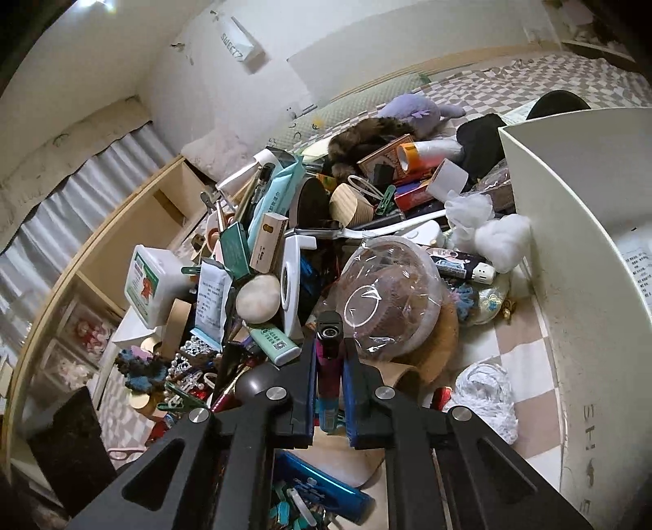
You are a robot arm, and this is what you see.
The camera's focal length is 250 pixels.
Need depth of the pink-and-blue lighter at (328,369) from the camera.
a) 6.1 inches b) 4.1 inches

b)

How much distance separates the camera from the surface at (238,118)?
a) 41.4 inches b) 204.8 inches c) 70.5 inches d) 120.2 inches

a)

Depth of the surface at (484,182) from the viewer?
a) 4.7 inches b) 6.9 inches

b)

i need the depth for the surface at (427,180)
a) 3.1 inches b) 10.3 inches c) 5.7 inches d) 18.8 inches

b)

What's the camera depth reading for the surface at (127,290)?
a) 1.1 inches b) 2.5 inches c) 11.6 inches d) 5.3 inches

c)

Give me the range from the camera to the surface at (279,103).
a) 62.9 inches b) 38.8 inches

b)

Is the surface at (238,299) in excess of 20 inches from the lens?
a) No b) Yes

a)

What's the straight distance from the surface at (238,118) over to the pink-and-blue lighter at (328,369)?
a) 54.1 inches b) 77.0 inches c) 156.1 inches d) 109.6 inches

a)

